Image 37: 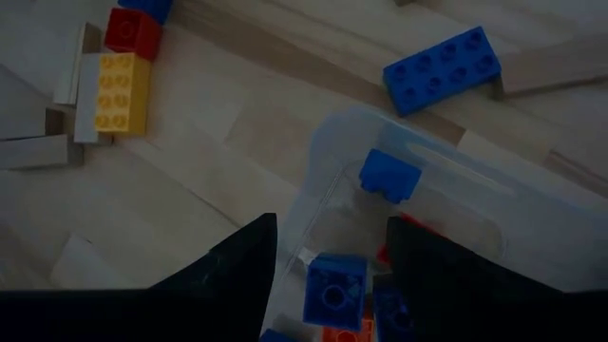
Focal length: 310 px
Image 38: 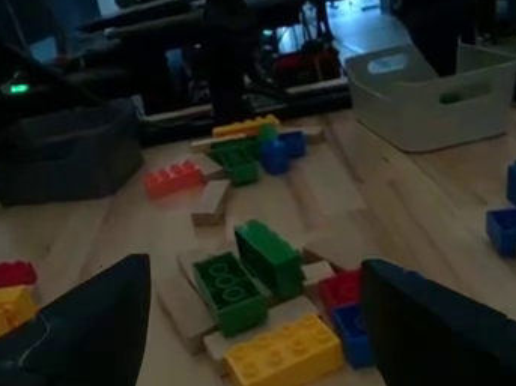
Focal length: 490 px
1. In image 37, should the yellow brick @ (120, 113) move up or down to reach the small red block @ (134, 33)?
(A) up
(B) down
(A)
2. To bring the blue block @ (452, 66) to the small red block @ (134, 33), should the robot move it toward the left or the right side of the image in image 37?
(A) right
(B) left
(B)
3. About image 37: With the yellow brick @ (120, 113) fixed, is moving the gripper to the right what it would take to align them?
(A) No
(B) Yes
(A)
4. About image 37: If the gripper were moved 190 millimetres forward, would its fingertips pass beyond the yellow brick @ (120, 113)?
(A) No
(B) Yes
(B)
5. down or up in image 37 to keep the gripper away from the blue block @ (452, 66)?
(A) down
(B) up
(A)
